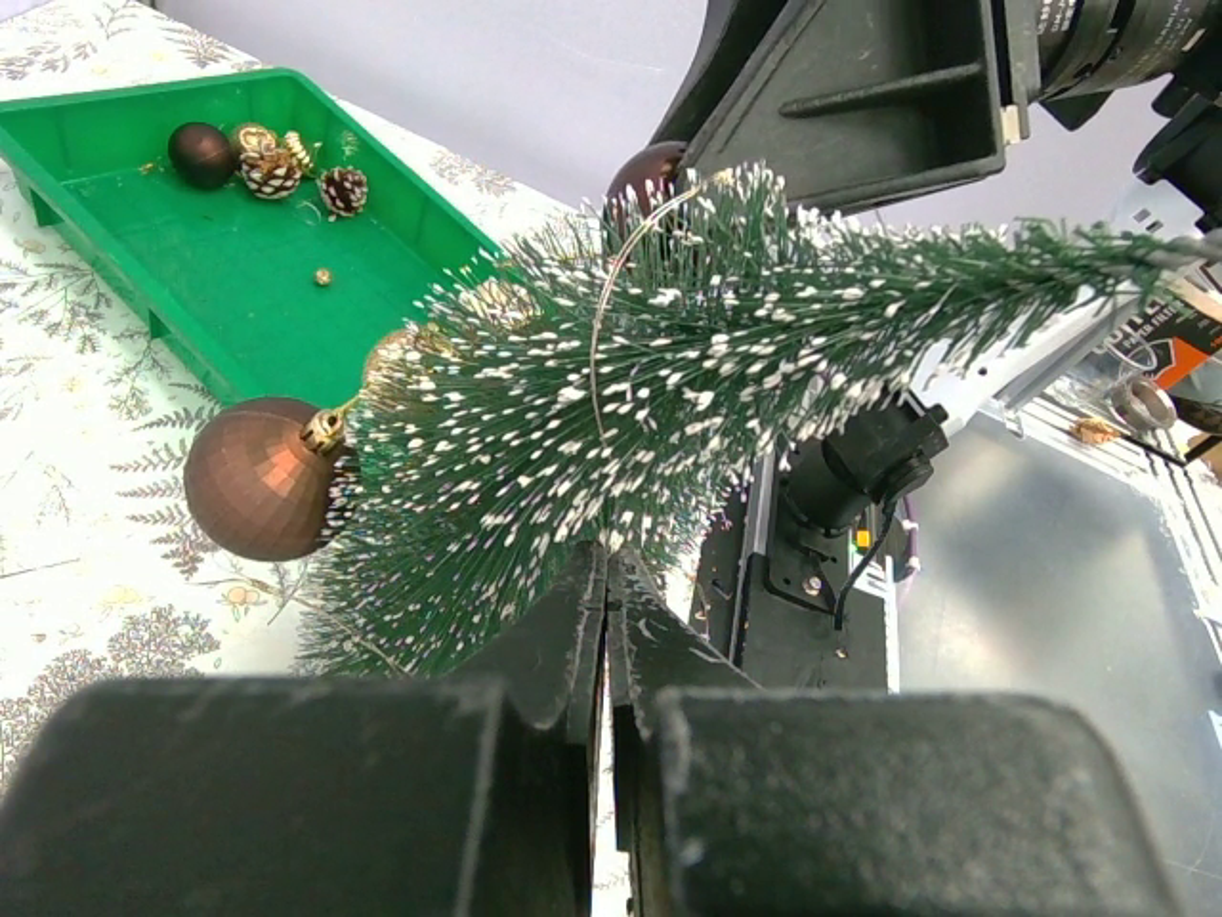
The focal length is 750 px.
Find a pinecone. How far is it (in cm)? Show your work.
Position in the image: (346, 186)
Edge pixels: (343, 167), (343, 216)
Apparent size = 216 - 167 = 49 px
True size ≈ 4.0 cm
Depth = focal length * true size / apparent size = 750 * 4.0 / 49 = 61.2 cm
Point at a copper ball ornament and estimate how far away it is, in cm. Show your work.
Position in the image: (201, 153)
Edge pixels: (181, 175), (223, 133)
Apparent size = sqrt((223 - 181)^2 + (175 - 133)^2) = 59 px
True size ≈ 4.6 cm
Depth = focal length * true size / apparent size = 750 * 4.6 / 59 = 58.5 cm
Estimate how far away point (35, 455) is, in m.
0.425
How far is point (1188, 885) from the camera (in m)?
0.029
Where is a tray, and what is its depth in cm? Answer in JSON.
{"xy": [214, 266], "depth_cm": 55.2}
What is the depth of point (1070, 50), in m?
0.212
